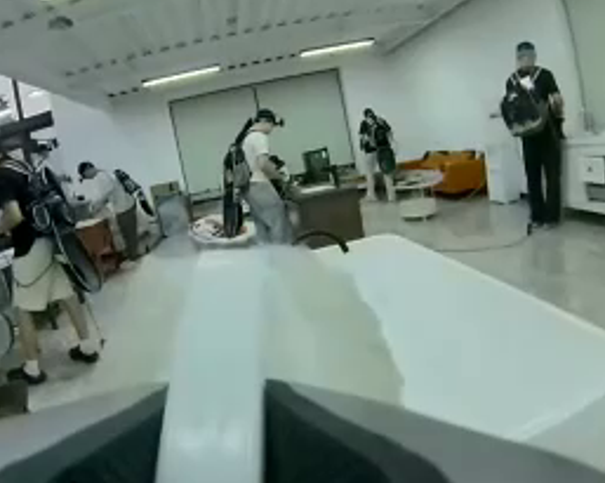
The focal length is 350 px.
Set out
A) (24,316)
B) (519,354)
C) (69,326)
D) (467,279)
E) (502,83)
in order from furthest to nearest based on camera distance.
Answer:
(502,83), (69,326), (24,316), (467,279), (519,354)

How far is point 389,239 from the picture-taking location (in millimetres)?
1951

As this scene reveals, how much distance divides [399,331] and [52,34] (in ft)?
13.084

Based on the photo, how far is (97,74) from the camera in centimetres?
408.1

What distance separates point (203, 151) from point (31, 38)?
314.6cm

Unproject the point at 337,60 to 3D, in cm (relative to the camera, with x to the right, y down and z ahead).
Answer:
(65.3, -288.8, 537.5)

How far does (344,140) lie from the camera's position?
18.757ft

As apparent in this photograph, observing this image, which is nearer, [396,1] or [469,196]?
[396,1]

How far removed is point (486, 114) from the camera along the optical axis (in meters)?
4.521

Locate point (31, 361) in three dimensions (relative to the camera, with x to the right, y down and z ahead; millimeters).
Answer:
(-1812, 884, 1952)

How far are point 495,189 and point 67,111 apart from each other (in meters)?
6.651

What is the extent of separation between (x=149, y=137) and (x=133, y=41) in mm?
1896

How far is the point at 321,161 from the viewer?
572.0 cm

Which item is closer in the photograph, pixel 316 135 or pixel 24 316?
pixel 24 316

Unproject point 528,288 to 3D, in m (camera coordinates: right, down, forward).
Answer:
(1.528, 0.329, 2.307)

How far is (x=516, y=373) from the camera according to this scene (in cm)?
77.6

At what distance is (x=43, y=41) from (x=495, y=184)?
18.292 ft

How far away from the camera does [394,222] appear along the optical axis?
4.440 m

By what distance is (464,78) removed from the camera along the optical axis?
4.661 meters

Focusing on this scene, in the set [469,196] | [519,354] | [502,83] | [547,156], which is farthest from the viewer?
[469,196]

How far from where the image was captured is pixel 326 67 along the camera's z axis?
17.647ft

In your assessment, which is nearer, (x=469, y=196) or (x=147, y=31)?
(x=147, y=31)

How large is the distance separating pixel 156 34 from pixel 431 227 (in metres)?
3.960
